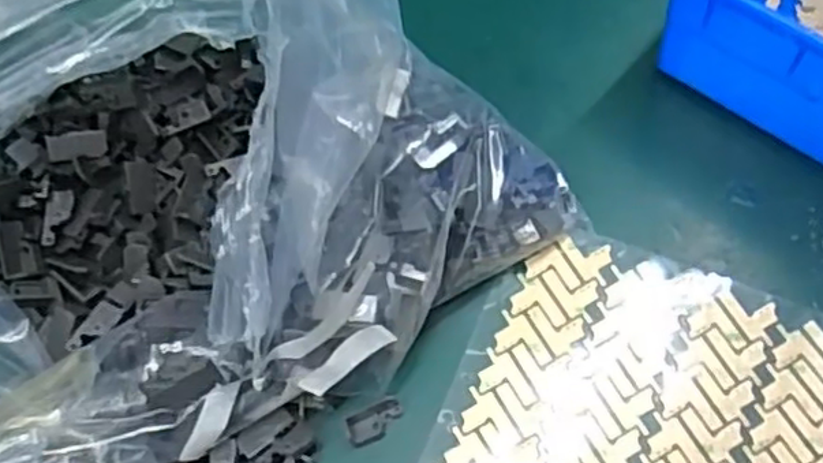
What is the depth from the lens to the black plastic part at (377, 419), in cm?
31.0
